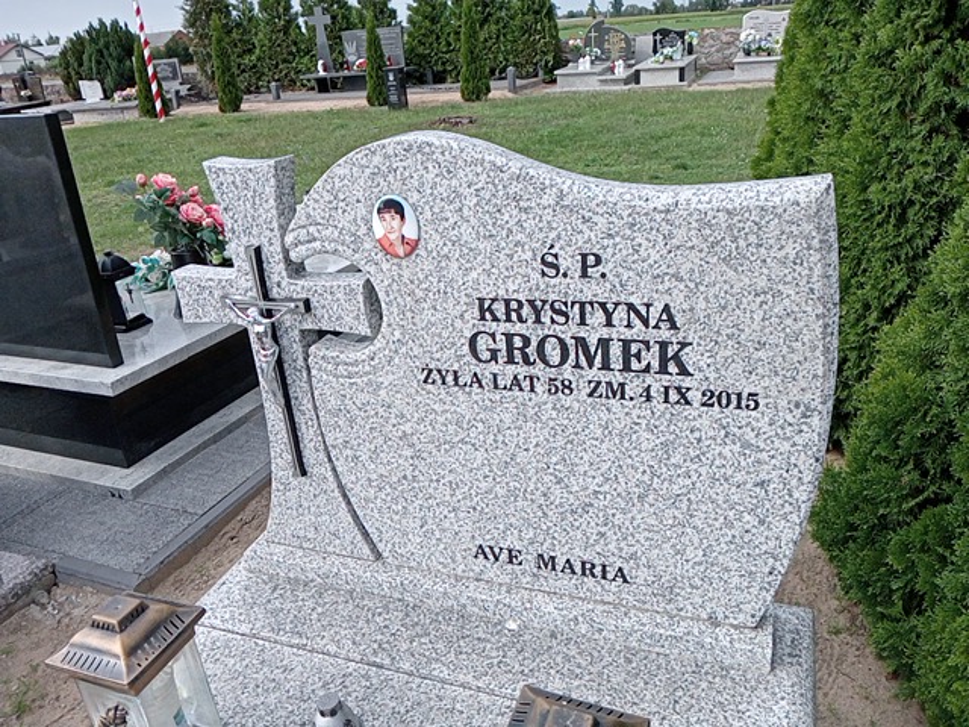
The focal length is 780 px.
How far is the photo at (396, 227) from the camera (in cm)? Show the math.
Edges: (395, 196), (395, 258)
Actual size ≈ 9.5 cm
Apparent size = 258 - 196 = 62 px
Depth = focal length · actual size / apparent size = 780 · 9.5 / 62 = 119.5 cm
